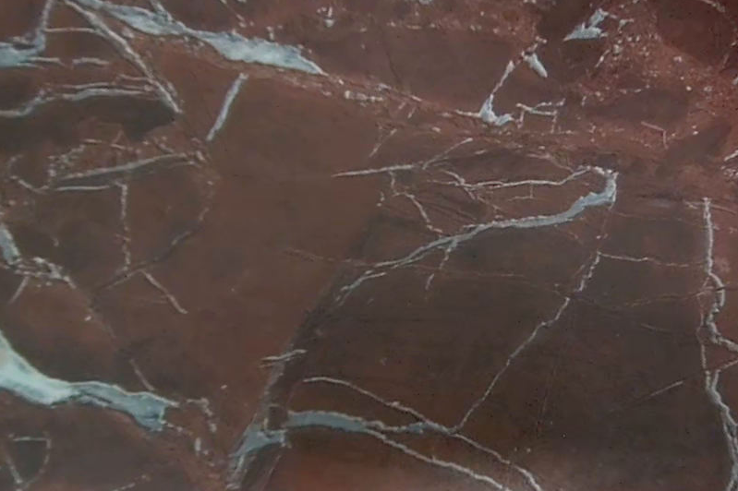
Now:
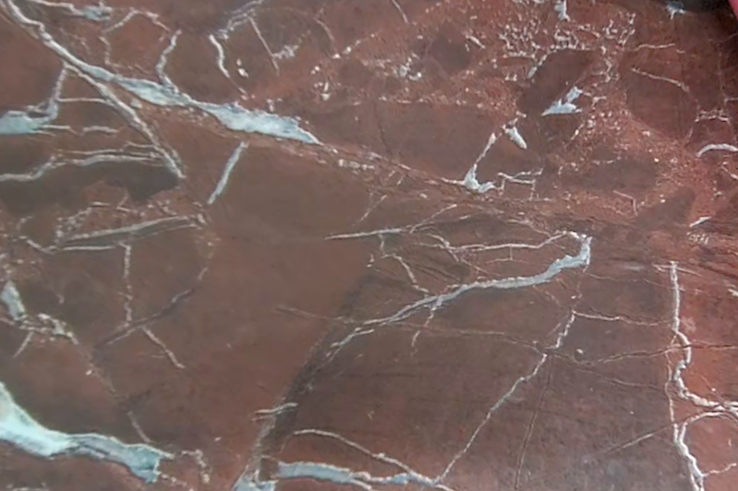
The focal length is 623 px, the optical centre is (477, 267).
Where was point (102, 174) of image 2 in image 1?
[95, 110]
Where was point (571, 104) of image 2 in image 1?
[595, 28]
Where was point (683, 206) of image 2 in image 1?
[717, 138]
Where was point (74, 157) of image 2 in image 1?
[64, 91]
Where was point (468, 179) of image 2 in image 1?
[484, 111]
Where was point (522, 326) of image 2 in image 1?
[543, 268]
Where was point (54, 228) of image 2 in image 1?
[47, 167]
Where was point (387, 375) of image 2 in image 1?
[400, 320]
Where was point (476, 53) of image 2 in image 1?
out of view
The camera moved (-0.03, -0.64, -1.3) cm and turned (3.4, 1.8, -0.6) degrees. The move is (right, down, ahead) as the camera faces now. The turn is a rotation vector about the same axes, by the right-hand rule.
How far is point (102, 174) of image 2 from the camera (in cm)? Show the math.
Match in image 1: (95, 110)
Lens distortion: small, but non-square pixels can throw off triangulation
Estimated depth ≈ 19.4 cm
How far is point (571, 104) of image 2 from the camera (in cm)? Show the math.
Match in image 1: (595, 28)
Lens distortion: small, but non-square pixels can throw off triangulation
Estimated depth ≈ 22.4 cm
